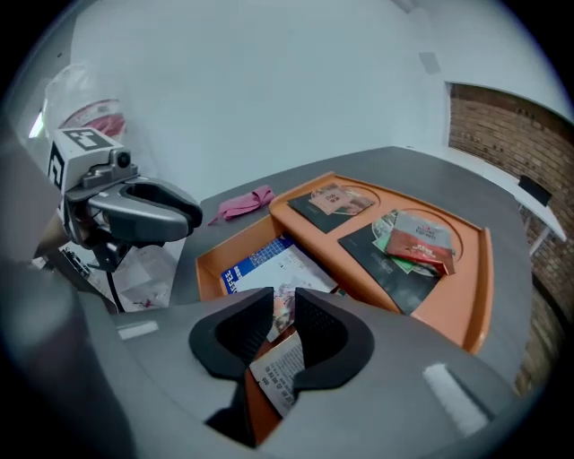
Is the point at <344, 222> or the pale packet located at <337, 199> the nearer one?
The point at <344, 222> is nearer.
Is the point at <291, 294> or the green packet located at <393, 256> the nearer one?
The green packet located at <393, 256> is nearer.
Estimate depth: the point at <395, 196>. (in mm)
Close to 145 mm.
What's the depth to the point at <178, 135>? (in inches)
Roughly 14.0 in from the viewpoint.
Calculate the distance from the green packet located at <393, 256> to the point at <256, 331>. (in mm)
I'd say 114 mm.
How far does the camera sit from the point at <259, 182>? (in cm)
The depth is 50.6 cm.
